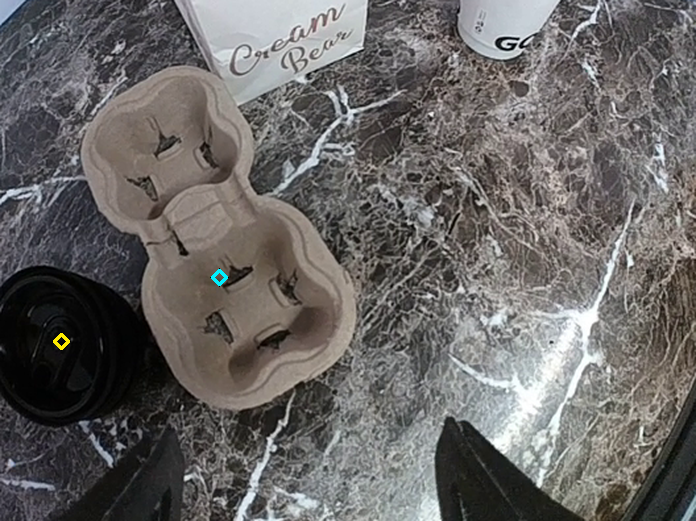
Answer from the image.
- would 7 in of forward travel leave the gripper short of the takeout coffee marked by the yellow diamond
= No.
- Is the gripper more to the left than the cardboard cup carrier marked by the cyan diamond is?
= No.
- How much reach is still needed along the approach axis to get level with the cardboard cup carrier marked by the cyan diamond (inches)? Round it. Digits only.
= 7
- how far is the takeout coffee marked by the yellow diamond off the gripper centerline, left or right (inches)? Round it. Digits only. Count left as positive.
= 5
